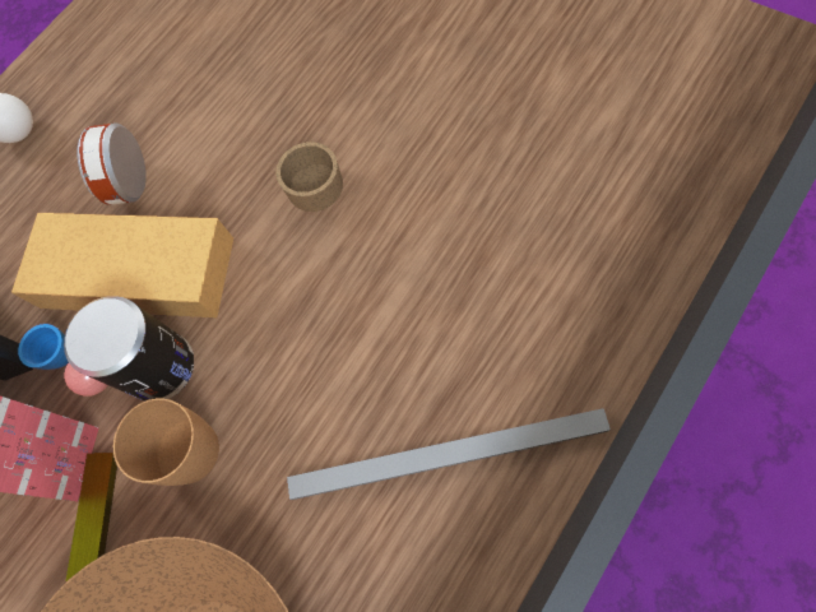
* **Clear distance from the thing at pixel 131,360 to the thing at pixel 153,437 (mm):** 21
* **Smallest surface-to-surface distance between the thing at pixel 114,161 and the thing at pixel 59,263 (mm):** 20
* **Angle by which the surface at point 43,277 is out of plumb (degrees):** 90
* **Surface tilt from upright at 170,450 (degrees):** 90
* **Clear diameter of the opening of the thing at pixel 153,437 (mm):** 70
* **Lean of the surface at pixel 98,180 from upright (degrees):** 34
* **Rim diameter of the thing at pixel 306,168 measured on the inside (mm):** 57
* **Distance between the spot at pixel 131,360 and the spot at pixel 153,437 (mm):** 105
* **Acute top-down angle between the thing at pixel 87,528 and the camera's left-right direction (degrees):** 90
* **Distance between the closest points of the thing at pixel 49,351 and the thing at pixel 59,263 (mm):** 27
